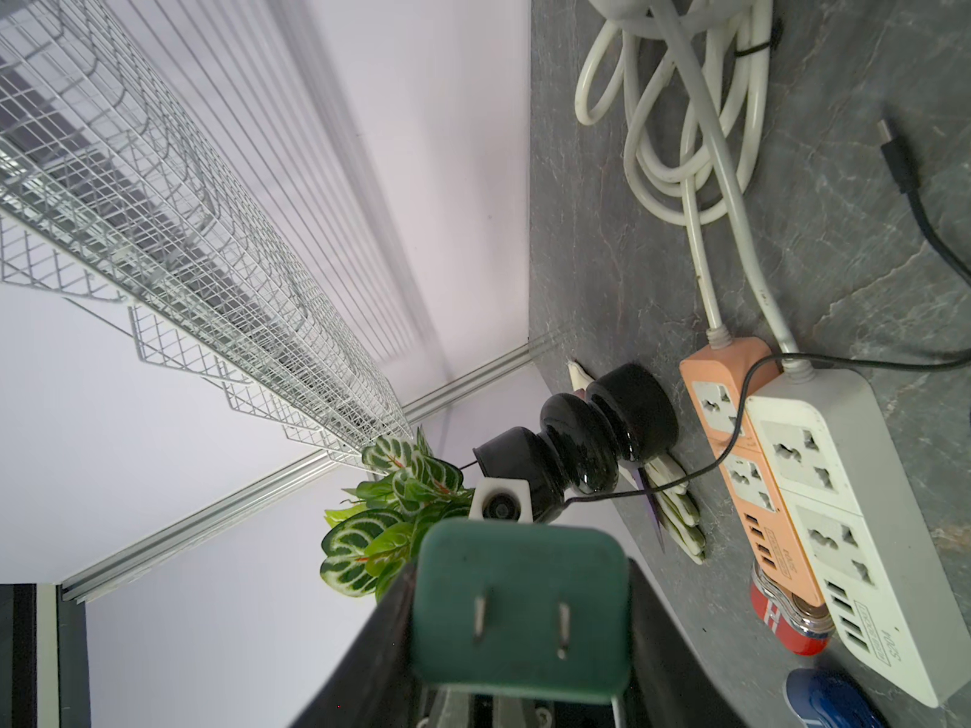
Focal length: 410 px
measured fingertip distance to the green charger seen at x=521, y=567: 2.3 cm
